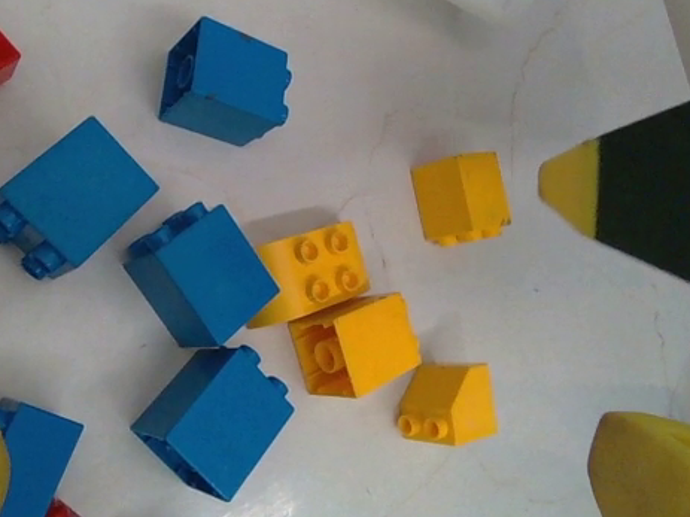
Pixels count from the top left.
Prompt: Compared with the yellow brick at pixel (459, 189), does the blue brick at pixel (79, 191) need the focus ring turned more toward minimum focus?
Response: yes

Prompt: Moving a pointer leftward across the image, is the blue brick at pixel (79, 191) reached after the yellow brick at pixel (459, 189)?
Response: yes

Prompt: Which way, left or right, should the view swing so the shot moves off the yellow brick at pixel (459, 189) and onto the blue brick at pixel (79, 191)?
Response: left

